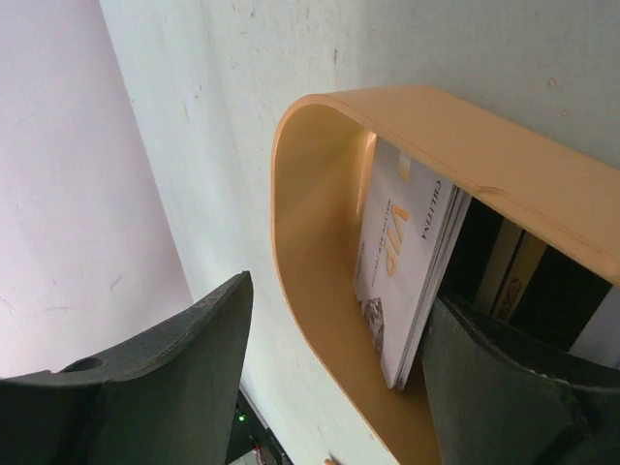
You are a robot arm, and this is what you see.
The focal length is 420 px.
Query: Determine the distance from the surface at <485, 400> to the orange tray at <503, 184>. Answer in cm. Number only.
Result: 4.1
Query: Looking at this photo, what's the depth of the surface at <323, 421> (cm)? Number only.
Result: 35.8
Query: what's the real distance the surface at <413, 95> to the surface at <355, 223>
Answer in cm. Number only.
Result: 7.2
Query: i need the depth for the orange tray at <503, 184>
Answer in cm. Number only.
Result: 7.6
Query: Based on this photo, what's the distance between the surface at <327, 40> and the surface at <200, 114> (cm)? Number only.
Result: 21.7
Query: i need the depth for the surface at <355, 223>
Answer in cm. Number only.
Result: 17.8
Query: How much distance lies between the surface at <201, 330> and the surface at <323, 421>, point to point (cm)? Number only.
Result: 30.2
